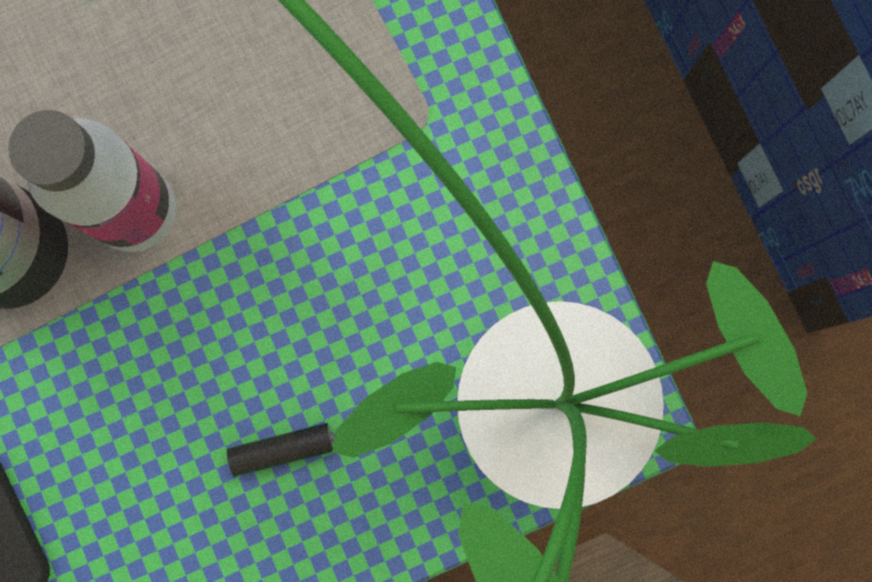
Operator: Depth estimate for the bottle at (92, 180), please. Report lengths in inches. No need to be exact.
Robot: Approx. 18 inches
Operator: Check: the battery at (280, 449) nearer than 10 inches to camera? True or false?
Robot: False
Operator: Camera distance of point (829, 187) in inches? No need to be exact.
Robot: Approx. 42 inches
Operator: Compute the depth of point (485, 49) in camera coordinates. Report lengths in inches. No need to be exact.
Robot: Approx. 22 inches
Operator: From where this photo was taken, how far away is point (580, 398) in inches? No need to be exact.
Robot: Approx. 17 inches
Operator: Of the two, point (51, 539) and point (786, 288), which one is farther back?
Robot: Point (786, 288)
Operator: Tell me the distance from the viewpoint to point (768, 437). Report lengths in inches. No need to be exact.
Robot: Approx. 16 inches
